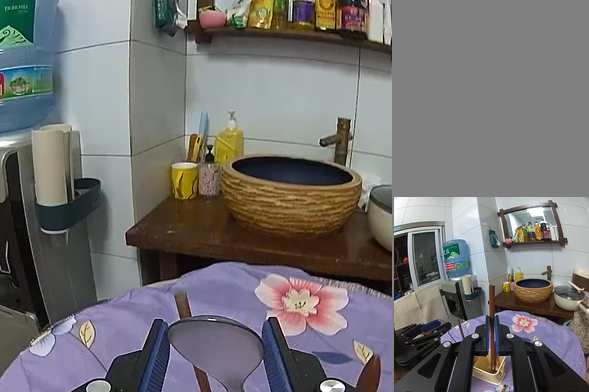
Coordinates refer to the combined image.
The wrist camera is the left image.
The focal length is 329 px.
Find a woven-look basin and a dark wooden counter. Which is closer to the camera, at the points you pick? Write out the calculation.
Woven-look basin: at (290, 193), depth ≈ 70.7 cm
Dark wooden counter: at (197, 236), depth ≈ 80.9 cm
Comparison: 70.7 < 80.9
Closer to the camera: woven-look basin
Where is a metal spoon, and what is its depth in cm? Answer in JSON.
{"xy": [218, 348], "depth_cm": 11.4}
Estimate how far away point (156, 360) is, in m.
0.094
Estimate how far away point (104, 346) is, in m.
0.437
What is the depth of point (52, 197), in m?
0.643
